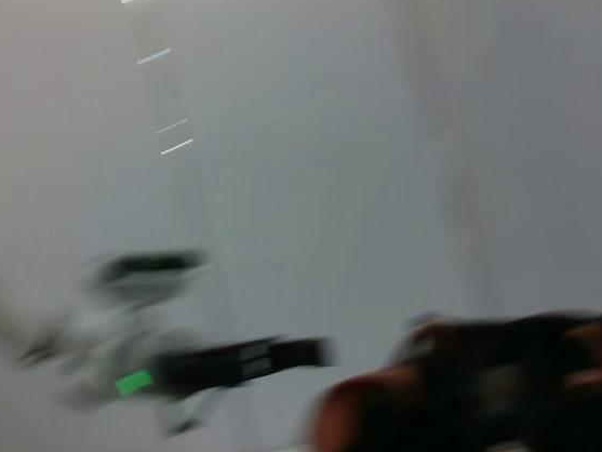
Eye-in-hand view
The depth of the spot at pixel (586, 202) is 29.5 inches.
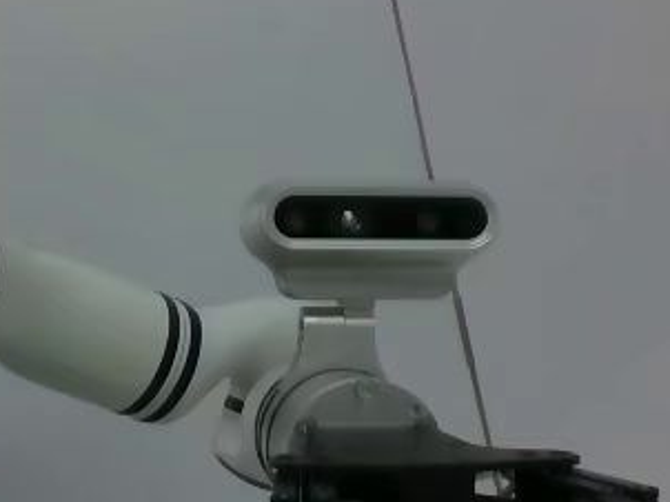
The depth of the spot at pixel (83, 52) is 33.9 inches.
